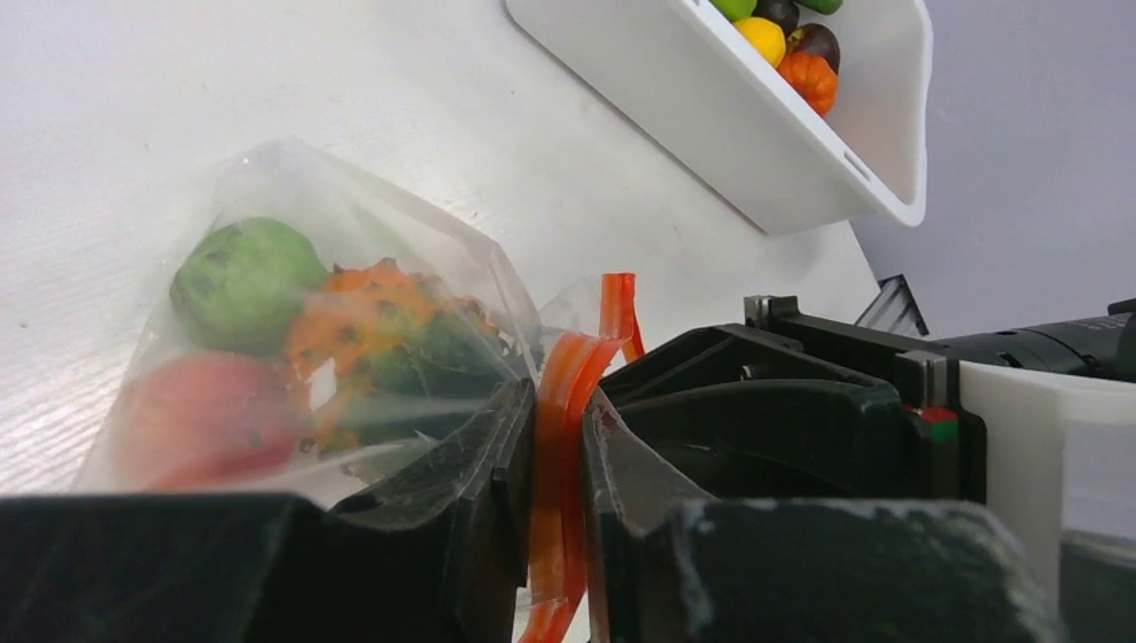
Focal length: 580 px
Q1. Please work out how wide the green ball @ (247,277) is. Answer in cm. A rough figure will do.
A1. 7 centimetres

